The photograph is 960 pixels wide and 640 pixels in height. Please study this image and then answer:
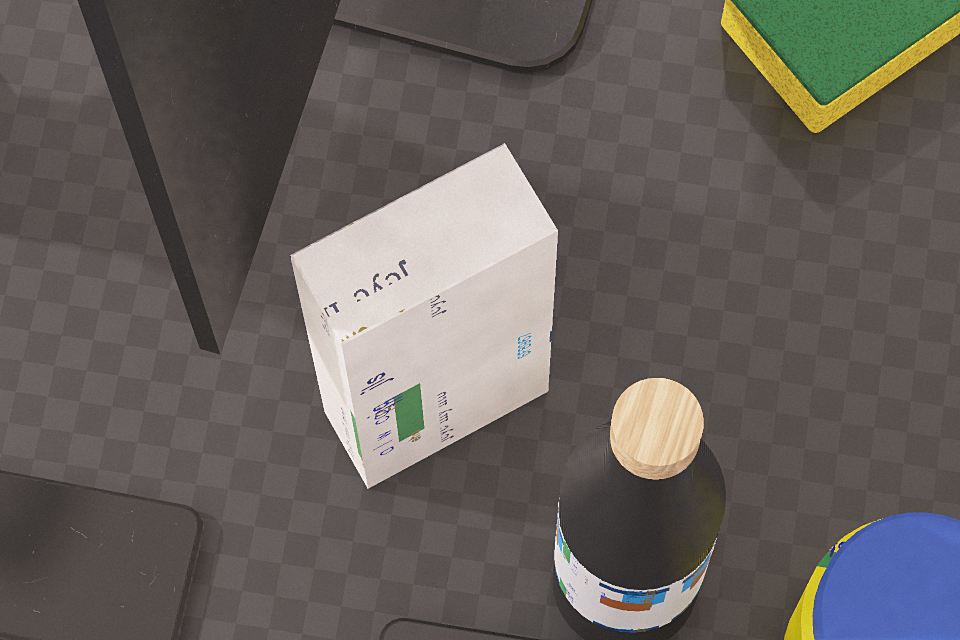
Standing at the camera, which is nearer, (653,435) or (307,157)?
(653,435)

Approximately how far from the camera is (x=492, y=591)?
1.07 meters

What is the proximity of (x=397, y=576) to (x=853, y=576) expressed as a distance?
0.20 metres

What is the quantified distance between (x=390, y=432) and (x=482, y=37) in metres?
0.20

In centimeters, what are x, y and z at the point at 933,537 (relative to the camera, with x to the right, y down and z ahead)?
(17.0, 8.2, 97.9)

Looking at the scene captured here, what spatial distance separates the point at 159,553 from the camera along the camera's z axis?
42.09 inches

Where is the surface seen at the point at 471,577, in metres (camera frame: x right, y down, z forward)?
(-0.004, 0.106, 1.073)

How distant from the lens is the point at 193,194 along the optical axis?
2.776 ft

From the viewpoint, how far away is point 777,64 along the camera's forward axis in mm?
1119

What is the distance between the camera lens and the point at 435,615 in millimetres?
1069

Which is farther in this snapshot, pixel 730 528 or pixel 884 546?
pixel 730 528

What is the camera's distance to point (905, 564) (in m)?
0.98

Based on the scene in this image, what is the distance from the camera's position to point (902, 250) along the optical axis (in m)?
1.12

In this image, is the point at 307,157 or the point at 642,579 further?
the point at 307,157

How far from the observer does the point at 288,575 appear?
107.4 centimetres

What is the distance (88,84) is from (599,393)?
0.26 metres

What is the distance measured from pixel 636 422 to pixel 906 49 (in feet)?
1.07

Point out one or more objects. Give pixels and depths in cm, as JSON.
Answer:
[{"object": "bottle", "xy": [638, 517], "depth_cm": 90.4}]
